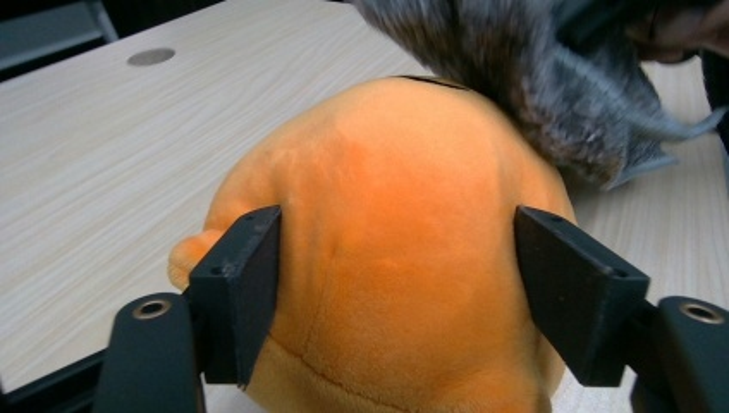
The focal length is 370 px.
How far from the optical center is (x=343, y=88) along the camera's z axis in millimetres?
338

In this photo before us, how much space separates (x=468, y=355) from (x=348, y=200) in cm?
4.2

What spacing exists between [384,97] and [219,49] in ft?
1.298

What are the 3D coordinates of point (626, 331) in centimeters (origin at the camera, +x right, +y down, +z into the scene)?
(4.7, 2.2, 6.7)

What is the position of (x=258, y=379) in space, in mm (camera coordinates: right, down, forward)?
(-26, 42, 91)

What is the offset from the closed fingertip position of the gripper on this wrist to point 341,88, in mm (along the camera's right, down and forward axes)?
(-31, -114, 224)

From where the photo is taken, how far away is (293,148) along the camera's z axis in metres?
0.091

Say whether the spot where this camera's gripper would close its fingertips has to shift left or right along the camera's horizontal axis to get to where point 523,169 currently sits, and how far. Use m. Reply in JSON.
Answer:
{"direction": "right", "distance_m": 0.035}

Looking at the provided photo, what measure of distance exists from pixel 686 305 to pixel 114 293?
0.730ft

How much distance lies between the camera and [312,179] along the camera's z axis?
3.41 inches

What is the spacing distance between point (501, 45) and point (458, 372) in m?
0.104

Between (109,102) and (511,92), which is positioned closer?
(511,92)

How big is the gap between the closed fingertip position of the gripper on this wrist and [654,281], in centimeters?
15.3

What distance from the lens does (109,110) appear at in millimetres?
324

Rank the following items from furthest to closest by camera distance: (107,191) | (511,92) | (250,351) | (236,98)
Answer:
(236,98) → (107,191) → (511,92) → (250,351)

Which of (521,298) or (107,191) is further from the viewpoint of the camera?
(107,191)

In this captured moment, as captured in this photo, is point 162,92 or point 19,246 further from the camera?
point 162,92

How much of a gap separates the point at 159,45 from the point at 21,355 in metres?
0.381

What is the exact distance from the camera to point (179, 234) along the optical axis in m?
0.216

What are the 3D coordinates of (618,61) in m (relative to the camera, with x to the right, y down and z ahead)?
(0.107, -0.062, 0.156)

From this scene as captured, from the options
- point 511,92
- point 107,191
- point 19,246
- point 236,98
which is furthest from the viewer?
point 236,98

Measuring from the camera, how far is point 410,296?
80mm

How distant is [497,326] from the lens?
8.3 centimetres

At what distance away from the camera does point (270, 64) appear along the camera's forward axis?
14.95 inches

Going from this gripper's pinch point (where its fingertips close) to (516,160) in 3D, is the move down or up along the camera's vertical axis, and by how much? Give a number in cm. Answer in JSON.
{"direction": "up", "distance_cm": 2.0}

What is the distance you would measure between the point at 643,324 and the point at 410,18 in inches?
4.34

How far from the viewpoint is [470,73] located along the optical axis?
0.138m
